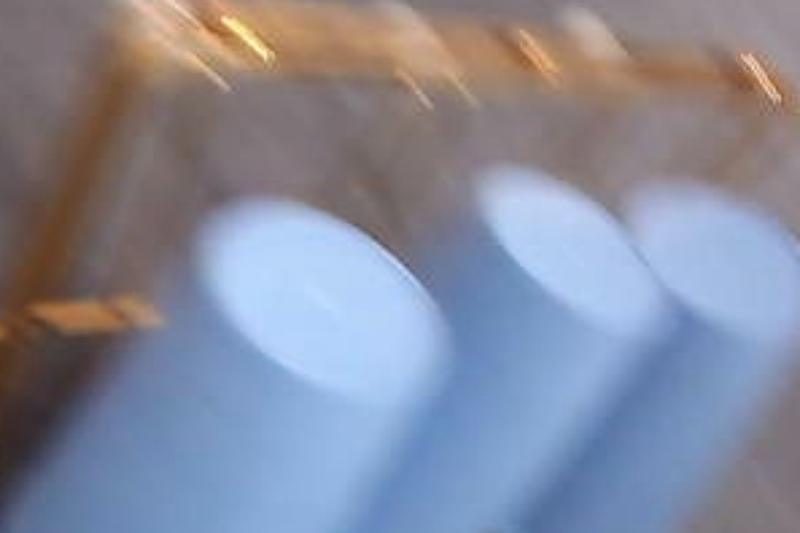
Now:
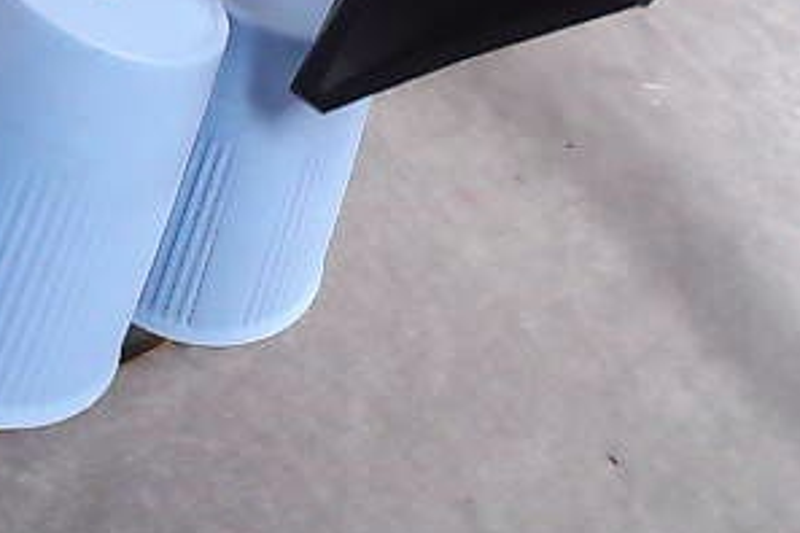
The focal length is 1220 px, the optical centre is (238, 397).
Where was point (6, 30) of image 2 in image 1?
[481, 269]
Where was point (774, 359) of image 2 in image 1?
out of view
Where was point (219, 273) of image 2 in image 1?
[589, 507]
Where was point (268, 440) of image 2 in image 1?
out of view
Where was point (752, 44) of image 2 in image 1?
out of view
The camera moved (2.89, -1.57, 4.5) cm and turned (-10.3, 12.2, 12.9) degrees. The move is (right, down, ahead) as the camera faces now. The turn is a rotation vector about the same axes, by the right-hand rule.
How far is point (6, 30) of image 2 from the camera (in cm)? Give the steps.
Match in image 1: (481, 269)
Lens distortion: small
Without the rotation = (481, 269) rotated by (10.3, -12.2, -12.9) degrees = (163, 22)
Parallax in x = 163 - 6 = 157 px
Pixels from centre = 163 - 238 = -75 px
Depth = (focal length * move right - pixels from centre * move ahead) / parallax = (1220 * 2.89 - (-75) * 4.5) / 157 = (3525.8 - (-337.5)) / 157 = 3863.3 / 157 = 24.6 cm
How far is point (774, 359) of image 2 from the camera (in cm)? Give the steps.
Match in image 1: out of view, so can't triangulate
Depth: about 57.8 cm
